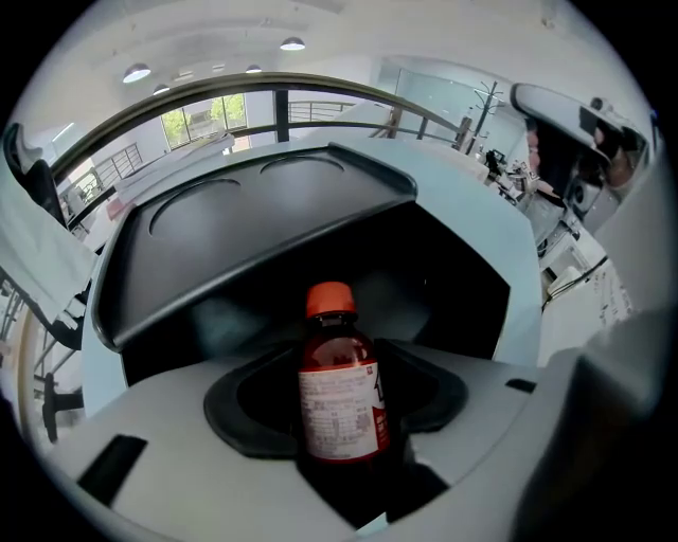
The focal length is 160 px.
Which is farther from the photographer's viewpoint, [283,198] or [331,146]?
[331,146]

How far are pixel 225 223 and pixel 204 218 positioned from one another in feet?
0.071

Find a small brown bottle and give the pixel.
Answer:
[339,397]

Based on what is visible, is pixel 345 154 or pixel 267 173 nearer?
pixel 267 173

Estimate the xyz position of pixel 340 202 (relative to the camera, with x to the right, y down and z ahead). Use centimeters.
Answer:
(0.2, -4.8, 11.2)

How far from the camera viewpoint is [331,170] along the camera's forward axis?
0.144m

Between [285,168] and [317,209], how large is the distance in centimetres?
7.9

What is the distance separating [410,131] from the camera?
113.9cm

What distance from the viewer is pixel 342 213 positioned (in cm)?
10.5

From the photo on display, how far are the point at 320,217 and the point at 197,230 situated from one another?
83 mm

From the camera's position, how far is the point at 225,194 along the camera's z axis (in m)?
0.108

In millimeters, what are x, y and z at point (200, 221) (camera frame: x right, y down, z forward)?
(-95, -32, 88)

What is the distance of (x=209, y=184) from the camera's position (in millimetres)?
117

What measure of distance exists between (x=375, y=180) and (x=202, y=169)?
356 millimetres

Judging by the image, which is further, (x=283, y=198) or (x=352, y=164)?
(x=352, y=164)

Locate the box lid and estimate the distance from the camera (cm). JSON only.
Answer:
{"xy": [244, 221], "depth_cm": 9.1}

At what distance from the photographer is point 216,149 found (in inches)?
10.02

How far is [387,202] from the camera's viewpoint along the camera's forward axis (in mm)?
119

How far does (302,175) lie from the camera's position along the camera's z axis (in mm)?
134
